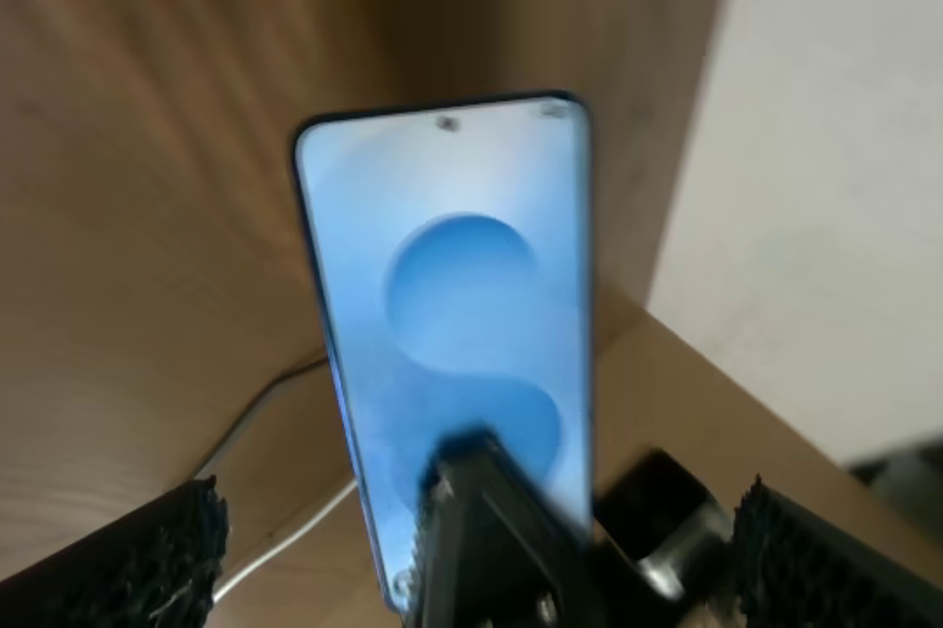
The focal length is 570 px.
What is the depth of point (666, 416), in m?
0.858
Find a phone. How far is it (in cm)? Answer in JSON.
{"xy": [444, 189], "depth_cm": 14.1}
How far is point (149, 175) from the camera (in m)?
0.196
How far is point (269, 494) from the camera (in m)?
0.433
